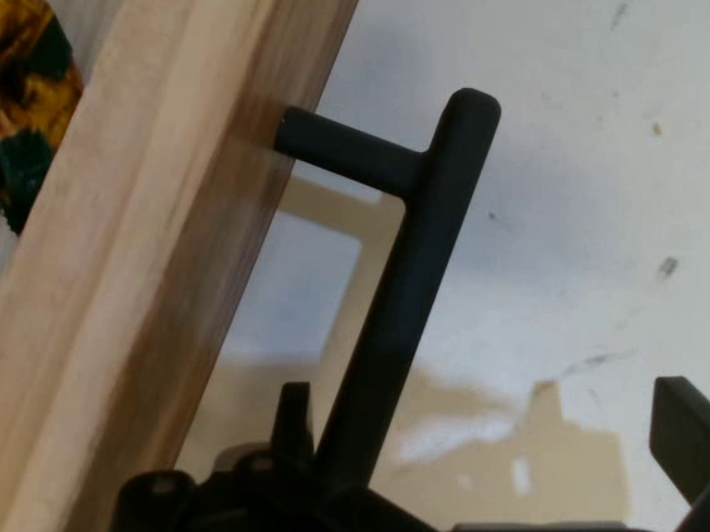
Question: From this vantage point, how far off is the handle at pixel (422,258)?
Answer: 17.2 centimeters

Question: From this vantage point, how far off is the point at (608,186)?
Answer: 27.3 centimeters

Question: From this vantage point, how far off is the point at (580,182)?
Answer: 27.3 centimeters

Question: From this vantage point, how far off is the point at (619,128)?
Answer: 27.6 centimeters

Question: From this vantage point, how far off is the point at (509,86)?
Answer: 27.9 centimeters

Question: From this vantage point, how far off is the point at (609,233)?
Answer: 27.0 centimeters

